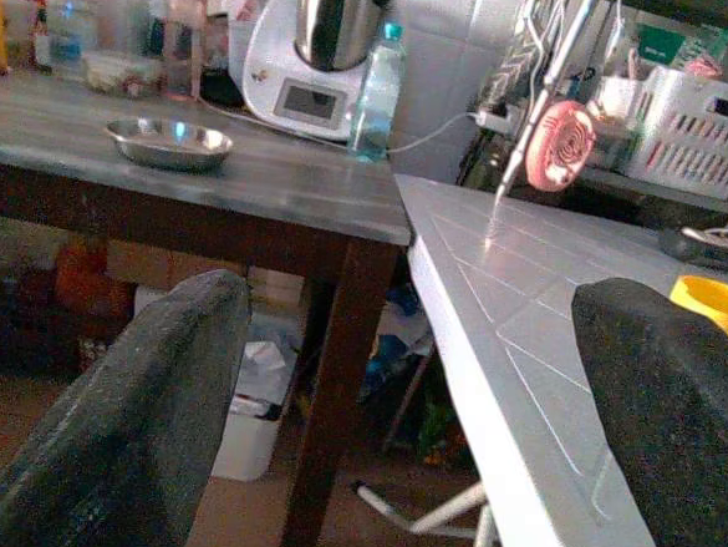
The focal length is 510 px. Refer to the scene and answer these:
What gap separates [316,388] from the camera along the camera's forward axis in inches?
28.17

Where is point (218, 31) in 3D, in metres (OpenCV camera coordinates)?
(-0.311, -0.517, 1.067)

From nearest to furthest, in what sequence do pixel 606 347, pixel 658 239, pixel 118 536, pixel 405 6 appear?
1. pixel 118 536
2. pixel 606 347
3. pixel 658 239
4. pixel 405 6

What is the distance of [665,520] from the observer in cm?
7.4

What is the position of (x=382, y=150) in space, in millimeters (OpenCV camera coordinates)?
(33, -219, 889)

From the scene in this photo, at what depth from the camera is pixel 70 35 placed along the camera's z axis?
932mm

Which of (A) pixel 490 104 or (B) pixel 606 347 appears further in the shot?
(A) pixel 490 104

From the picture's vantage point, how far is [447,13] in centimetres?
109.0

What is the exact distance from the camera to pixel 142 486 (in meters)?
0.060

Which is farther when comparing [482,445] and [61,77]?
[61,77]

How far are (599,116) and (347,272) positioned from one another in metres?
0.676

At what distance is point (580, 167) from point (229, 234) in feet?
2.024

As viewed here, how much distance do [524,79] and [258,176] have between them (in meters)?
0.614

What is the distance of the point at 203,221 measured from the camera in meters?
0.584

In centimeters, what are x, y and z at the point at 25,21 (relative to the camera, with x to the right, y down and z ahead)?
(-63.1, -46.8, 93.4)

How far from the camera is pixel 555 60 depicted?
0.819 meters

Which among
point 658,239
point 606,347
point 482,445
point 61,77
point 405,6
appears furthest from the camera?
point 405,6

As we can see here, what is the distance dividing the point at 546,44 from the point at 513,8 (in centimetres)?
22.7

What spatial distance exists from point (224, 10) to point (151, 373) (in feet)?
3.922

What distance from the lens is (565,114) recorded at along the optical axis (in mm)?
809

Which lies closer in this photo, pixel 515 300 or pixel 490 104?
pixel 515 300

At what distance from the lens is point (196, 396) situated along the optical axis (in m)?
0.074

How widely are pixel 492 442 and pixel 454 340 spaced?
4.38 inches
